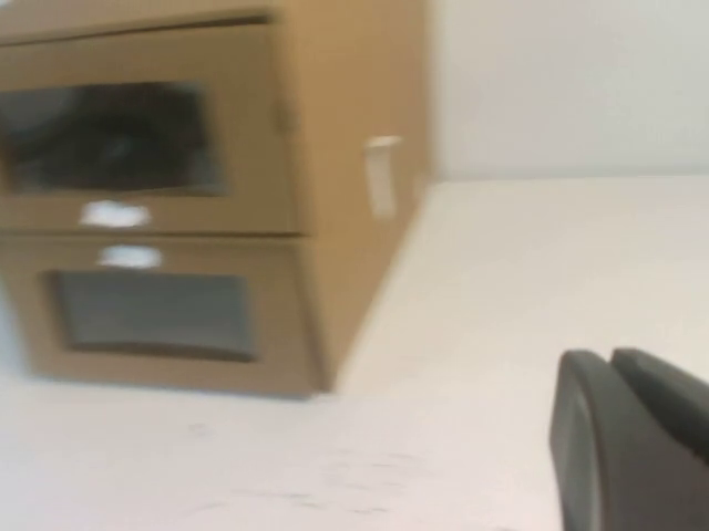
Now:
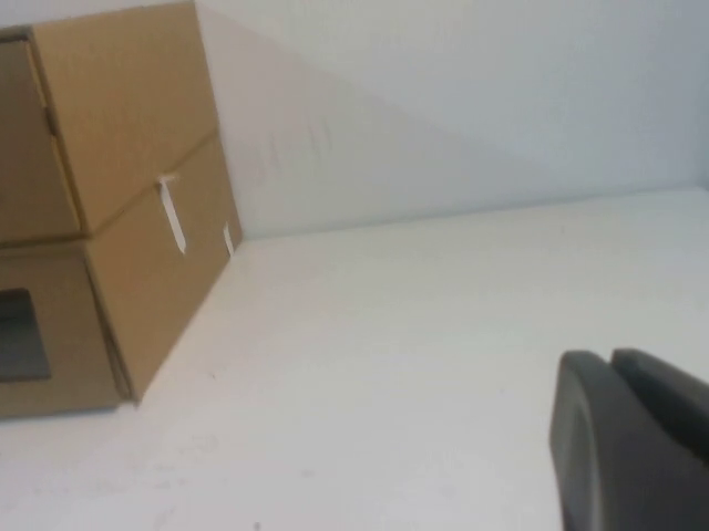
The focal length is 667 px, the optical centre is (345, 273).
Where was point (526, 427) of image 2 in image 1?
out of view
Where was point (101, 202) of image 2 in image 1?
[318, 194]
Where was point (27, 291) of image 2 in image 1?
[242, 279]
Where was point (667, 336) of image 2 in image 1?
out of view
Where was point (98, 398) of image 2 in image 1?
[295, 384]
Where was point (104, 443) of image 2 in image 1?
[301, 436]
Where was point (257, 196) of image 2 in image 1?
[459, 142]
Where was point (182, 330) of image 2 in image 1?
[374, 303]
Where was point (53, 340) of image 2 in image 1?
[260, 326]
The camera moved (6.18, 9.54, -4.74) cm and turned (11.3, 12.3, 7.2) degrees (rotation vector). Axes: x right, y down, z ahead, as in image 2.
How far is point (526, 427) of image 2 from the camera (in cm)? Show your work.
In image 1: out of view, so can't triangulate
Estimated depth ≈ 42.4 cm
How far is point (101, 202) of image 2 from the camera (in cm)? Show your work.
In image 1: (318, 194)
Lens distortion: small
With the camera's turn undone = (318, 194) rotated by (-11.3, -12.3, -7.2) degrees = (170, 339)
Shift in y = 339 − 202 = 137 px
Pixels from centre = 339 − 273 = 66 px
Depth = (focal length × move down − pixels from centre × move ahead) / shift = (667 × 9.54 − 66 × (-4.74)) / 137 = (6363.18 − (-312.84)) / 137 = 6676.02 / 137 = 48.7 cm
